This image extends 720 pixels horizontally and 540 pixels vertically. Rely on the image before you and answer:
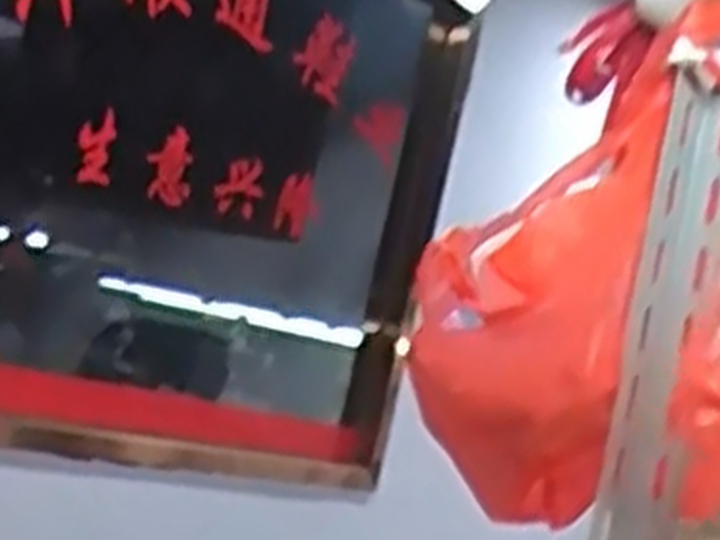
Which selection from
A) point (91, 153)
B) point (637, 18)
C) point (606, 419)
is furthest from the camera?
point (91, 153)

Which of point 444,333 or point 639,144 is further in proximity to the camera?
point 639,144

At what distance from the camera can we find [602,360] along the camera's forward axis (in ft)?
2.256

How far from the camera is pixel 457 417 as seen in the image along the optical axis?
0.698 m

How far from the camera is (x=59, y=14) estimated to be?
112.03 inches

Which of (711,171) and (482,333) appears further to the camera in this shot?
(711,171)

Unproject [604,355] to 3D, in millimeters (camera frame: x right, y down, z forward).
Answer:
(124, 43, 692)

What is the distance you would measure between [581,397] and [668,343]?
3.42 inches

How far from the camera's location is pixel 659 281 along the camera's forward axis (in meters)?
0.735

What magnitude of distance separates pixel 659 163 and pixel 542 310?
0.143 metres

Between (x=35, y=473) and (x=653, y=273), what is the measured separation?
7.451 feet

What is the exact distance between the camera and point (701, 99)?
2.426 ft

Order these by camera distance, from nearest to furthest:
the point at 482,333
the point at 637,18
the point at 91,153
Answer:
1. the point at 482,333
2. the point at 637,18
3. the point at 91,153

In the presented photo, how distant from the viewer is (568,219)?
647 mm

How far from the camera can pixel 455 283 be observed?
62.1 cm

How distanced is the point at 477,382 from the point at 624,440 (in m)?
0.099

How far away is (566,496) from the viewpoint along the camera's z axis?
2.570 feet

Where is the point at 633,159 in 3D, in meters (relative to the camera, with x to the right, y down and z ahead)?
(0.144, -0.058, 0.725)

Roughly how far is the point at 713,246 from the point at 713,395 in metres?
0.119

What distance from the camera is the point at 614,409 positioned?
705 mm

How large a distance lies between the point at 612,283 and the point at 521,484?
148mm

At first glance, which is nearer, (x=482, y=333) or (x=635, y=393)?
(x=482, y=333)

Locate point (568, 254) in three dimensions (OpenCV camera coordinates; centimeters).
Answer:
(9.7, -0.7, 63.5)
